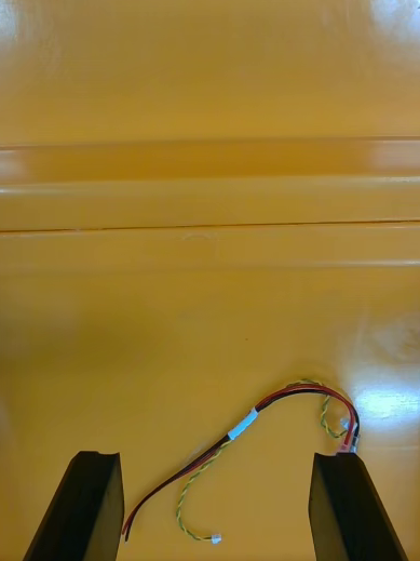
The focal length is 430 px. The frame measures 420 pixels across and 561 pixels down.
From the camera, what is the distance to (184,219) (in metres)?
0.132

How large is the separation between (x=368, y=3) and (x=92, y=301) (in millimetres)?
179

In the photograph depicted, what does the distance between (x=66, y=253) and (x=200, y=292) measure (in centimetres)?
8.7

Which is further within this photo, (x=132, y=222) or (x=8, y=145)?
(x=8, y=145)

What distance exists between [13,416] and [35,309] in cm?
7.1

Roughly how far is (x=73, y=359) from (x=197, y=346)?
6.6 cm

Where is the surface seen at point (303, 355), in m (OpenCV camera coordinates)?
(0.049, 0.039, 0.225)

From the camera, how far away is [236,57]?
0.558ft

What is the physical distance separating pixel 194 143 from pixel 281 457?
0.184 meters

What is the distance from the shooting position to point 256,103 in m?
0.177

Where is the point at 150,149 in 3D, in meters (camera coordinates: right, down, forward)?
(-0.026, -0.057, 0.182)

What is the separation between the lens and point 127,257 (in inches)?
5.41

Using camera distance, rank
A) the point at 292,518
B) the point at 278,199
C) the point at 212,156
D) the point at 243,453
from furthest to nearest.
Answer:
1. the point at 292,518
2. the point at 243,453
3. the point at 212,156
4. the point at 278,199

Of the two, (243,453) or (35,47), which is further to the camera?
(243,453)

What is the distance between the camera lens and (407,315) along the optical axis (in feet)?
0.707

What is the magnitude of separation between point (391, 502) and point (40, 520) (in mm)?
221

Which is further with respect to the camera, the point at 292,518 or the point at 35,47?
the point at 292,518

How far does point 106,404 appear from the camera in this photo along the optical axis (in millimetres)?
240

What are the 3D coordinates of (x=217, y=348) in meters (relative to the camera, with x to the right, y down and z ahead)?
(0.004, 0.035, 0.224)

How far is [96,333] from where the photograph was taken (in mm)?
222

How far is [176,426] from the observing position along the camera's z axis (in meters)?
0.245

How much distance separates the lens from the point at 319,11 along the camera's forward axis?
0.162 metres

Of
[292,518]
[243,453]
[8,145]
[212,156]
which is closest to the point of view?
[212,156]
